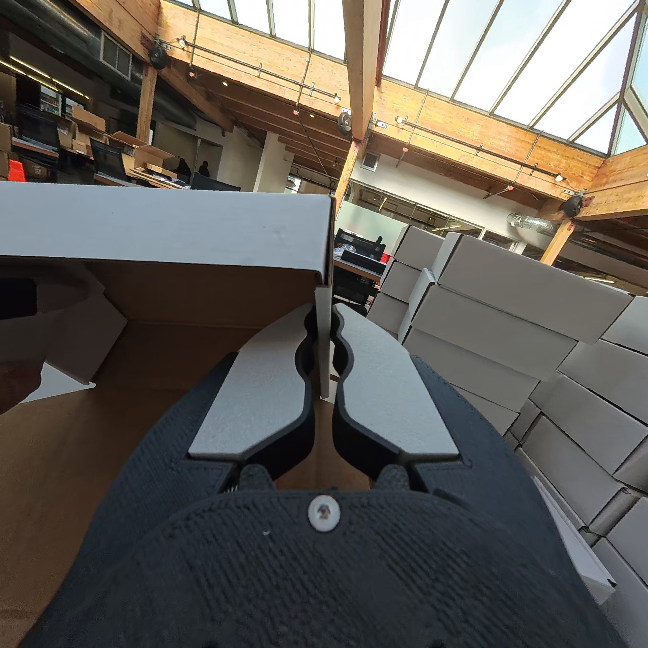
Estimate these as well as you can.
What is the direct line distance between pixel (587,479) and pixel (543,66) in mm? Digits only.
7101

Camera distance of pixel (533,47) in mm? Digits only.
4370

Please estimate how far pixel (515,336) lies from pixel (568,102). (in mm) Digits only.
7381

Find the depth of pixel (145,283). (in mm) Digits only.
183

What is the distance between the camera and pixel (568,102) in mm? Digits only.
4873

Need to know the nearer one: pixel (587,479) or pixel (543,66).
pixel (587,479)

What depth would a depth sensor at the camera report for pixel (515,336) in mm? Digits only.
282

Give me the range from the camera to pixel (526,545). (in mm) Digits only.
49

